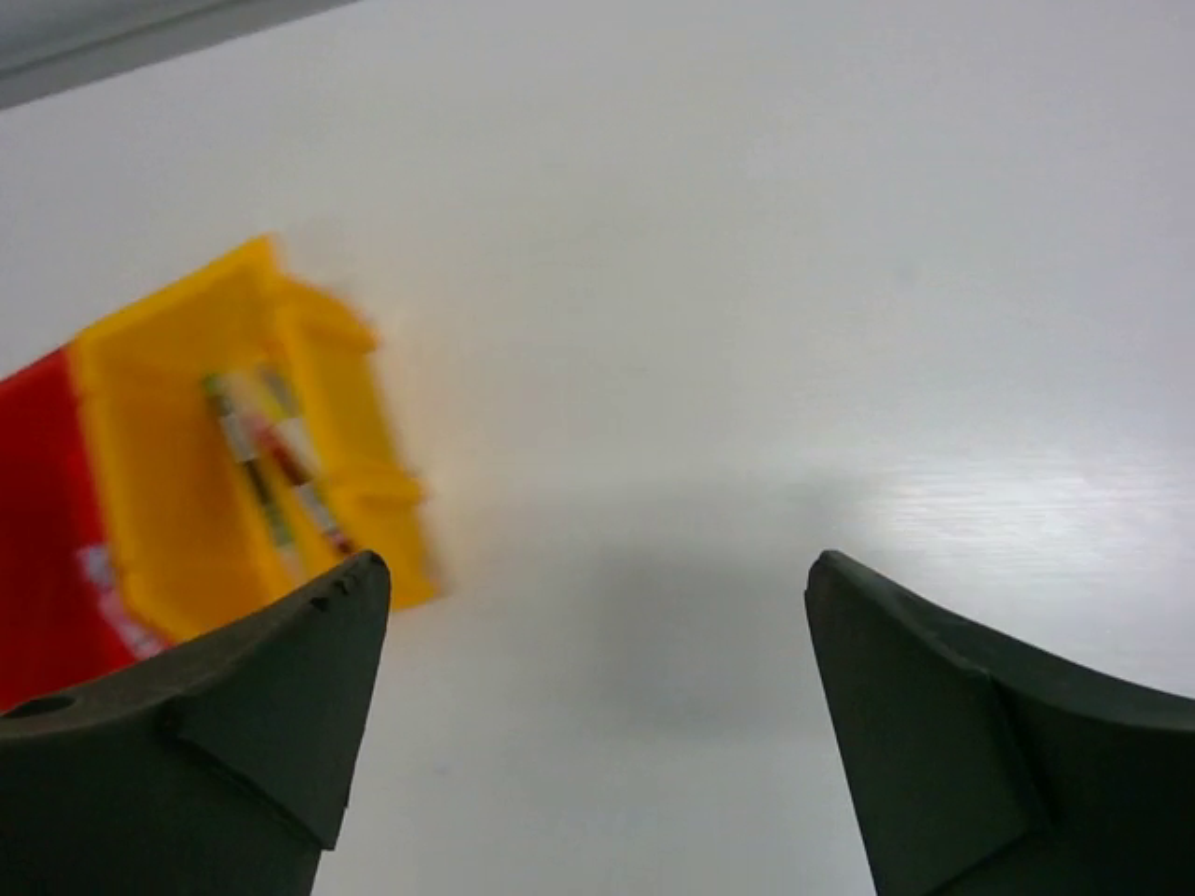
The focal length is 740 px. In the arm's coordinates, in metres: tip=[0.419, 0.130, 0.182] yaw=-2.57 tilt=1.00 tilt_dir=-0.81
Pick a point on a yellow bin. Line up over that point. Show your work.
Yellow bin: at (196, 564)
Going straight down, the gripper lands at: (726, 558)
Gap right in the image: about -0.249 m
Gap up in the image: about 0.000 m
Image right, in the arm's axes = (cos(yaw), sin(yaw)) = (cos(-2.57), sin(-2.57)) = (-0.841, -0.541)
Image up, in the arm's axes = (-sin(yaw), cos(yaw)) = (0.541, -0.841)
Move = gap right * image right + gap up * image up = -0.249 * (-0.841, -0.541) + 0.000 * (0.541, -0.841) = (0.209, 0.135) m
New position = tip + move = (0.419, 0.130) + (0.209, 0.135) = (0.628, 0.265) m
Length of the move = sqrt(0.209^2 + 0.135^2) = 0.249 m
Lined up before moving (within 0.02 m)? 0.249 >= 0.02, so no
